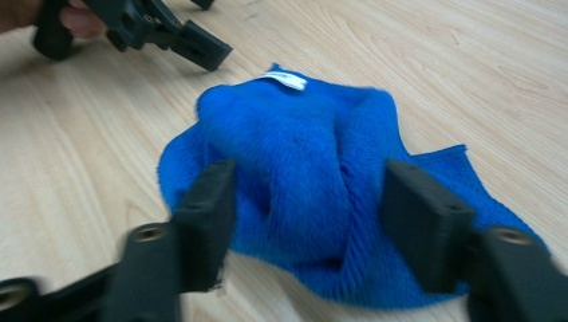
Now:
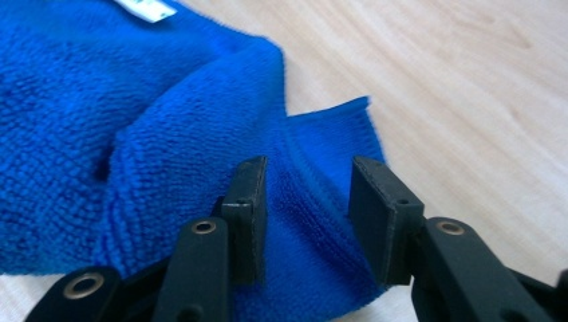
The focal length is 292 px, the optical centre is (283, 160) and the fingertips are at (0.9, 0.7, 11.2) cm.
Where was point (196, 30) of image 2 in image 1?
[316, 90]
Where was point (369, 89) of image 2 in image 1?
[459, 139]
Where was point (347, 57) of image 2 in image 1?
[437, 114]
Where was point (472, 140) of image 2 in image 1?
[551, 180]
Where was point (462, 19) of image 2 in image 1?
[522, 86]
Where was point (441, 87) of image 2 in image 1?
[516, 138]
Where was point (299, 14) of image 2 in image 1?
[392, 81]
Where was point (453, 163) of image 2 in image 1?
[540, 196]
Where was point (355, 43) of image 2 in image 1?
[441, 104]
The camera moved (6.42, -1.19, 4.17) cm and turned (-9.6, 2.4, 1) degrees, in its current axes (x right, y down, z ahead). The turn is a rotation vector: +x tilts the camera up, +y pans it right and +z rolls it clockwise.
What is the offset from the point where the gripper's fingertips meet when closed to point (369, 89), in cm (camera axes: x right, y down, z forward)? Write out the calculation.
In image 1: (459, 139)
Lens distortion: small
Without the rotation = (459, 139) rotated by (9.6, -2.4, -1) degrees = (446, 87)
Shift in x = 446 - 369 = 77 px
Pixels from centre = 446 - 283 = 163 px
Depth = (focal length · move right - pixels from centre · move ahead) / shift = (292 · 6.42 - 163 · 4.17) / 77 = (1874.64 - 679.71) / 77 = 1194.93 / 77 = 15.5 cm
Right of the camera = (x - centre x) · depth / focal length = (369 - 283) · 15.5 / 292 = 4.6 cm
Down from the camera = (y - centre y) · depth / focal length = (89 - 160) · 15.5 / 292 = -3.8 cm
Offset = (right, down, depth) - fingertips = (4.6, -3.8, 15.5) - (0.9, 0.7, 11.2) = (3.7, -4.5, 4.3) cm
Between the fingers? no
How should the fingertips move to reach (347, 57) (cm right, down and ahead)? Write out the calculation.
In image 1: (437, 114)
Lens distortion: small
Without the rotation = (437, 114) rotated by (9.6, -2.4, -1) degrees = (426, 61)
Shift in x = 426 - 347 = 79 px
Pixels from centre = 426 - 283 = 143 px
Depth = (focal length · move right - pixels from centre · move ahead) / shift = (292 · 6.42 - 143 · 4.17) / 79 = (1874.64 - 596.31) / 79 = 1278.33 / 79 = 16.2 cm
Right of the camera = (x - centre x) · depth / focal length = (347 - 283) · 16.2 / 292 = 3.6 cm
Down from the camera = (y - centre y) · depth / focal length = (57 - 160) · 16.2 / 292 = -5.7 cm
Offset = (right, down, depth) - fingertips = (3.6, -5.7, 16.2) - (0.9, 0.7, 11.2) = (2.7, -6.4, 5.0) cm
Between the fingers? no
